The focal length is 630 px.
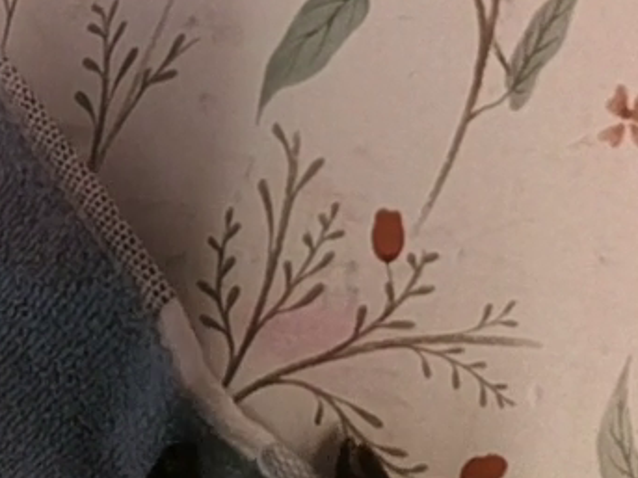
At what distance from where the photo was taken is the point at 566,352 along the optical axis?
9.7 cm

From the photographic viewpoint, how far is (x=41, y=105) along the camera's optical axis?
0.11 meters

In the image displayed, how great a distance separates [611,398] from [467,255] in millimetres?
35

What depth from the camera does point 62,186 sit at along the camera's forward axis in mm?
104

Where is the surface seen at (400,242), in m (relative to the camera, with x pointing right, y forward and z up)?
(0.013, 0.101, -0.001)

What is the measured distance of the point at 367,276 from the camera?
10.2cm

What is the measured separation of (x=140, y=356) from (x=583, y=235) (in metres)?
0.07

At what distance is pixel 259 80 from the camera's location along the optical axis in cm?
10.4

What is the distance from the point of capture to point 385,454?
101mm

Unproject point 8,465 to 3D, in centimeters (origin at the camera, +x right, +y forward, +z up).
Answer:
(-5.7, 10.5, -4.5)

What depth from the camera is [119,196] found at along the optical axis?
10.8 centimetres

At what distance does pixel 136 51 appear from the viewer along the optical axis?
108 mm

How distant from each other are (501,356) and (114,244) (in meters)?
0.07

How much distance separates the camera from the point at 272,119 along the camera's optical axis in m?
0.10

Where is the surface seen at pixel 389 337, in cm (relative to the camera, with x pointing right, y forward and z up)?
(1.1, 10.1, -1.6)

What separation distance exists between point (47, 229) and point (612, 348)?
97 mm

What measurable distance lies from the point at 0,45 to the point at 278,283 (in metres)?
0.07
